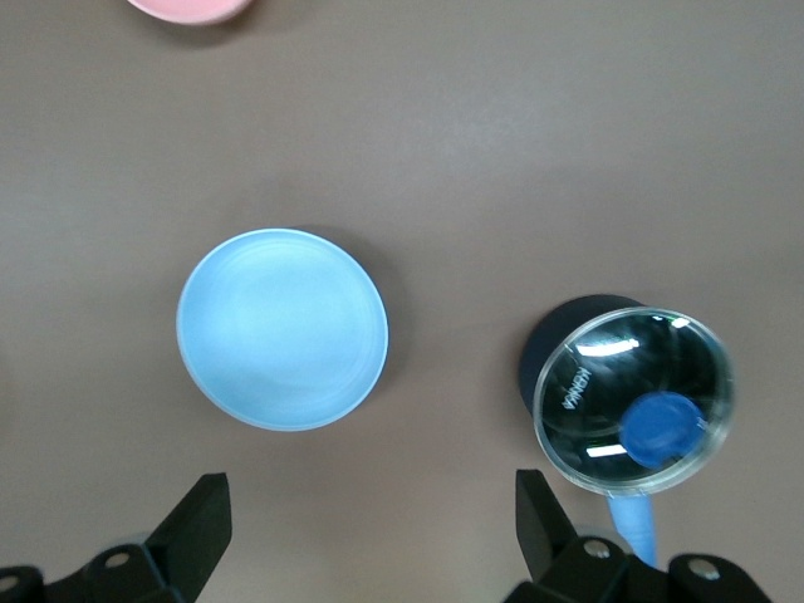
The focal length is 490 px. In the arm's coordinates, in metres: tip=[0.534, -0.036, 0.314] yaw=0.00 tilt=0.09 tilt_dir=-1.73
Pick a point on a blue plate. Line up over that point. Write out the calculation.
Blue plate: at (283, 323)
Going straight down, the gripper lands at: (395, 297)
Gap right in the picture ~ -0.109 m
Gap up in the picture ~ -0.023 m
Picture right, in the arm's axes = (cos(yaw), sin(yaw)) = (cos(0.00), sin(0.00)) = (1.000, 0.000)
Picture up, in the arm's axes = (-sin(yaw), cos(yaw)) = (0.000, 1.000)
Move = gap right * picture right + gap up * picture up = -0.109 * (1.000, 0.000) + (-0.023) * (0.000, 1.000) = (-0.109, -0.023) m
Target = tip + move = (0.534, -0.036) + (-0.109, -0.023) = (0.425, -0.059) m
Distance to move = sqrt((-0.109)**2 + (-0.023)**2) = 0.111 m
Lined up to begin with (within 0.02 m)? 0.111 >= 0.02, so no
